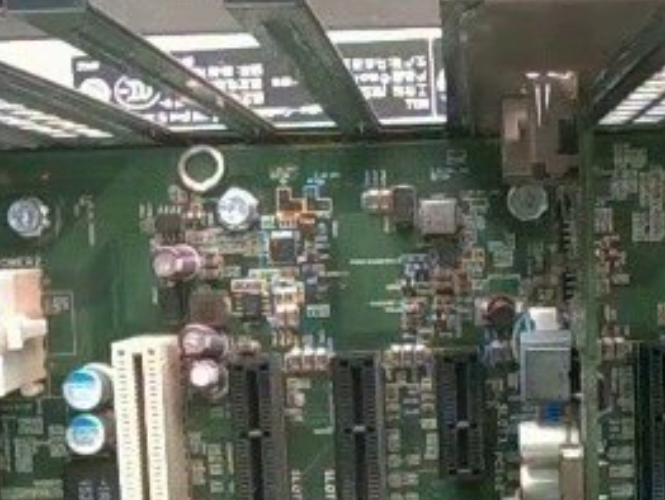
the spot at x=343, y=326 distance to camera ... 20.5 cm
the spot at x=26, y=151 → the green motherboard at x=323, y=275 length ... 6.4 cm
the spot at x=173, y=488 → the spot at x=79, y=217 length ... 5.7 cm
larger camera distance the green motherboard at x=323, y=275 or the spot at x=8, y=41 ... The green motherboard at x=323, y=275
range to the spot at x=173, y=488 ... 20.1 cm
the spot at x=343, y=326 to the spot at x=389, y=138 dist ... 3.9 cm
